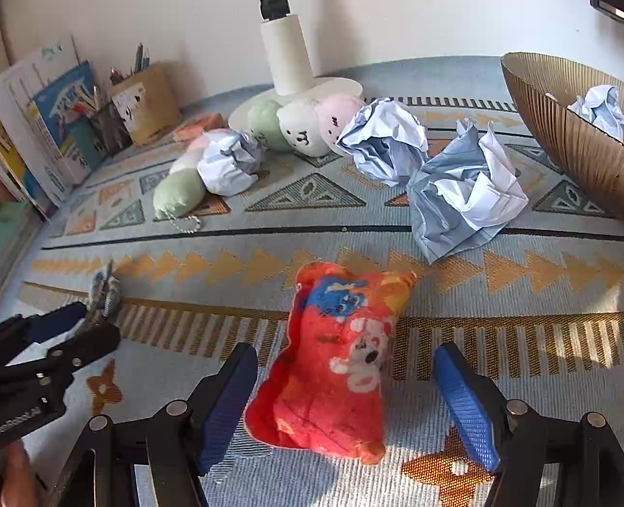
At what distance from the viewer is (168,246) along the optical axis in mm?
212

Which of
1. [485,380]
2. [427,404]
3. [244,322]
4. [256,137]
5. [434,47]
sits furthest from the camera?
[434,47]

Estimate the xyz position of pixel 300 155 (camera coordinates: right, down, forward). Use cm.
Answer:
(-1.1, -8.4, 24.8)

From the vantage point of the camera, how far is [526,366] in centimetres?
9.9

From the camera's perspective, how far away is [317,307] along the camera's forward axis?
121mm

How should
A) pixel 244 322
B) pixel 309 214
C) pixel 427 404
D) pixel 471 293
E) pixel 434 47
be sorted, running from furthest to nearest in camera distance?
pixel 434 47 > pixel 309 214 > pixel 244 322 > pixel 471 293 > pixel 427 404

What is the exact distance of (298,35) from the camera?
0.28 m

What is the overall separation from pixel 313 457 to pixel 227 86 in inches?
19.18

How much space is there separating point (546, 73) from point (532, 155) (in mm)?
107

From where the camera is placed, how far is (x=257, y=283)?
6.55 inches

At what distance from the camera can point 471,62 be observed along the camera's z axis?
29.1cm

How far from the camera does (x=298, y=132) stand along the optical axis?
0.21m

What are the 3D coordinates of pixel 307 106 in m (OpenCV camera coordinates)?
(-0.006, -0.110, 0.203)

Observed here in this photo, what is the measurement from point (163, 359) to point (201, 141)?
20.4cm

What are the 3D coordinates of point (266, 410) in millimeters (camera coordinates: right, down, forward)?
(-19, 61, 104)

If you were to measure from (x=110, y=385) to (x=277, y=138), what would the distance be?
21.9cm

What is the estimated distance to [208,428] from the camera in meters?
0.07

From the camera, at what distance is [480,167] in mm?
143

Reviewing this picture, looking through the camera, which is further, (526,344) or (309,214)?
(309,214)

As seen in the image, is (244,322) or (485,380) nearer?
(485,380)

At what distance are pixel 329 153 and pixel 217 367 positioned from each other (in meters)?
0.18

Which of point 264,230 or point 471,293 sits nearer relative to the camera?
point 471,293

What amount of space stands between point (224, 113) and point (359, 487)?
17.41 inches
